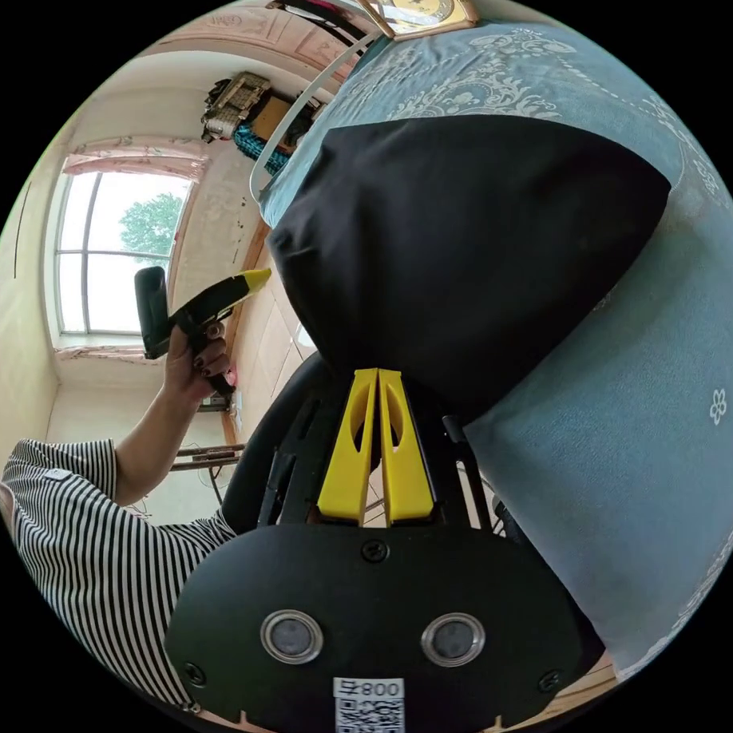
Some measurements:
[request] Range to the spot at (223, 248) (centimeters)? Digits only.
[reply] 260.5
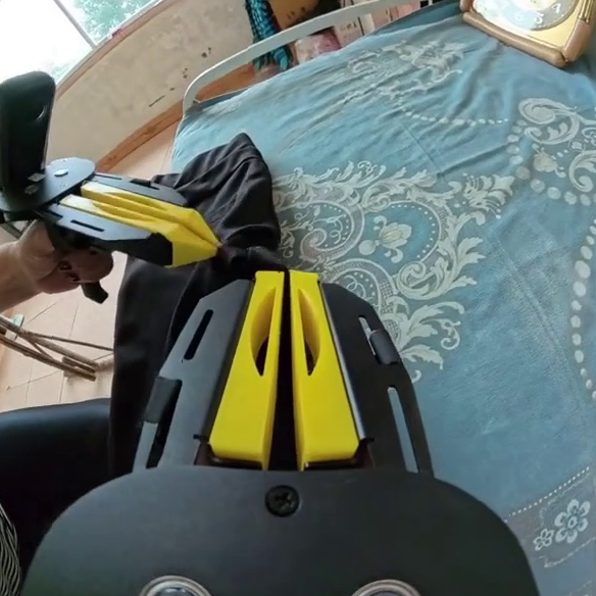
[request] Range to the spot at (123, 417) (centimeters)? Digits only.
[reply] 33.6
